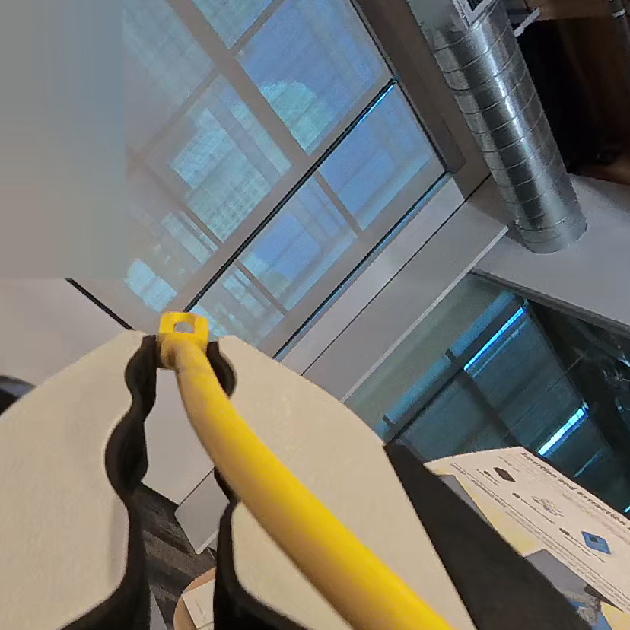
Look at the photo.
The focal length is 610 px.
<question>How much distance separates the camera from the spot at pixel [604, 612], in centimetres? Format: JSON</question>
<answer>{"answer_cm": 52.1}</answer>
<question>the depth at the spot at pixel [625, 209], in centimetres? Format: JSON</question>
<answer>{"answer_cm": 373.0}</answer>
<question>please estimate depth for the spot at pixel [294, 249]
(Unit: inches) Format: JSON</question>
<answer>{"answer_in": 149.3}</answer>
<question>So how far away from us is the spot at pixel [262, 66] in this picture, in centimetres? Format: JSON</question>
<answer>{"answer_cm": 328.8}</answer>
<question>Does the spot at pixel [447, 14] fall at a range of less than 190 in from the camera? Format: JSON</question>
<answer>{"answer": true}</answer>
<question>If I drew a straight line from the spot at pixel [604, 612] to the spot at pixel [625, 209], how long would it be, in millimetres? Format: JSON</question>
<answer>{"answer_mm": 3549}</answer>
